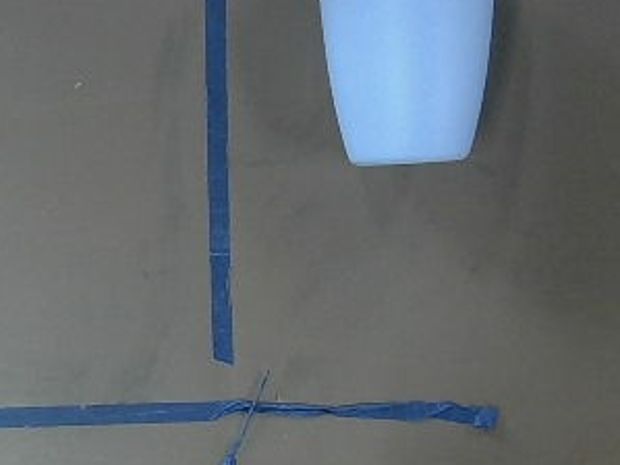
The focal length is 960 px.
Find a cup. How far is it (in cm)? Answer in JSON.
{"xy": [409, 30], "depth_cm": 39.9}
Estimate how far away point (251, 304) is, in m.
0.473
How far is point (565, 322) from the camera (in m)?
0.479
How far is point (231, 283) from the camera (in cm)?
47.2
